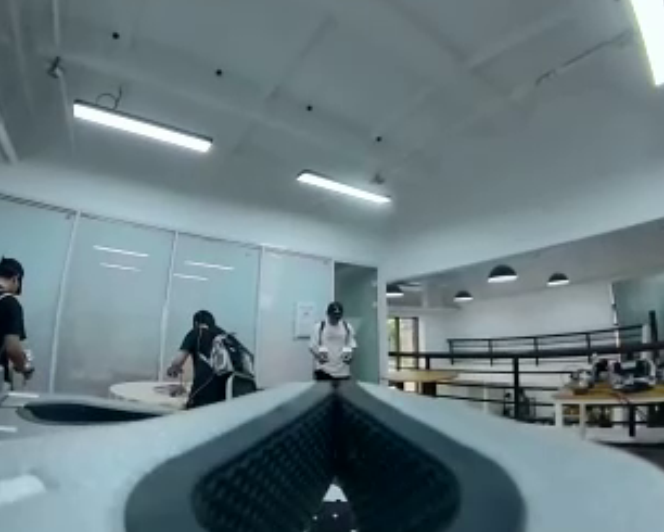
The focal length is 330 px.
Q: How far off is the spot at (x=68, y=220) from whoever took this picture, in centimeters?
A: About 282.9 cm
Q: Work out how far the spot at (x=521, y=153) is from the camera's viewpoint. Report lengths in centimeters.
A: About 354.5 cm
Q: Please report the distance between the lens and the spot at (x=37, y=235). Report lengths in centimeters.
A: About 264.2 cm
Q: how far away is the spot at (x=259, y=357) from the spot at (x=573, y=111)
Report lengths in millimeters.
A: About 4700 mm
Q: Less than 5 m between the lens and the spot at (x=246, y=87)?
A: Yes
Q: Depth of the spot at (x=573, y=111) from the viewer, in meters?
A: About 2.975 m
